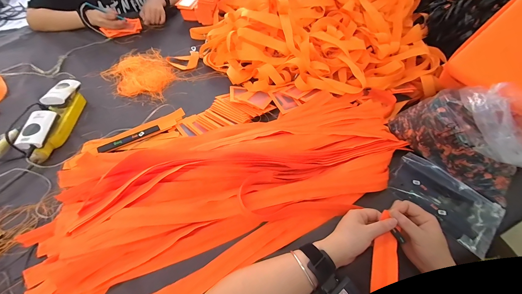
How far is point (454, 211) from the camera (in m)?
0.451
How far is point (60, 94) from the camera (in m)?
0.582
